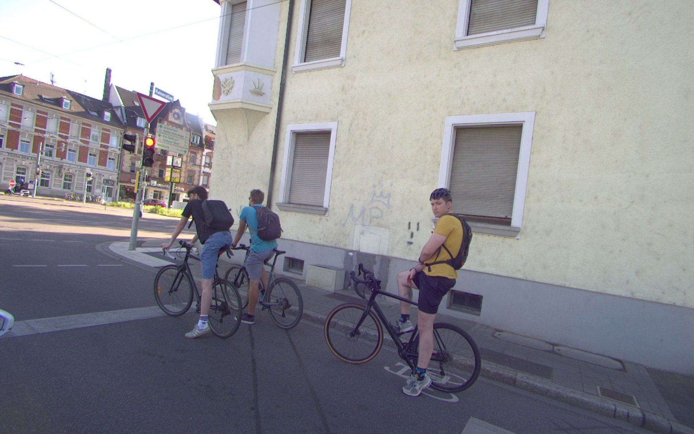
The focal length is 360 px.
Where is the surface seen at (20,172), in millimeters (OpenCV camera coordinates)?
(-41497, -6569, 45066)

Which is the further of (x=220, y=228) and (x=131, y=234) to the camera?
(x=131, y=234)

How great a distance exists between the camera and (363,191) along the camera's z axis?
7.70m

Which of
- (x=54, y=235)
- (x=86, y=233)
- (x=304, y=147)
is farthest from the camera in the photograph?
(x=86, y=233)

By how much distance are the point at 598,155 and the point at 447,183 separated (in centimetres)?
237

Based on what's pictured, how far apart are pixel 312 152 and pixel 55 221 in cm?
1350

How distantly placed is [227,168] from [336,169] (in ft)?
12.0

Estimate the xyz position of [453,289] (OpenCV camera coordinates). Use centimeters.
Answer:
(103, 60, 351)

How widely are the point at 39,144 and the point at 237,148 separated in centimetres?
4713

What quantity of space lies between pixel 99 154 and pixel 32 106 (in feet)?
30.1

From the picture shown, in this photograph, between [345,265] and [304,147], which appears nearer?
[345,265]

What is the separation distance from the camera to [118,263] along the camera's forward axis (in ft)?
27.2

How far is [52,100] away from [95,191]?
12.4 meters

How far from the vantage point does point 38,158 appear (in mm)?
42186

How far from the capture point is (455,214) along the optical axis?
3548mm

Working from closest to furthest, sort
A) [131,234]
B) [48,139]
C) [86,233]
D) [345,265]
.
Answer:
[345,265], [86,233], [131,234], [48,139]

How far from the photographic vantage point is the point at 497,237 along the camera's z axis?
624cm

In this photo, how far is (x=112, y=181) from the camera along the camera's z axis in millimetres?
54138

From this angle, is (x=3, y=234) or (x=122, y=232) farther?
(x=122, y=232)

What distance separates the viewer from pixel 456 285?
3.48 meters

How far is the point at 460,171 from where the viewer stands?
6.79 metres

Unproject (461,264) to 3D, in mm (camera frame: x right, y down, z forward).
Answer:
(1093, 348, 3456)

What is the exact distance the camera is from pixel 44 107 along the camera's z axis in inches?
1794
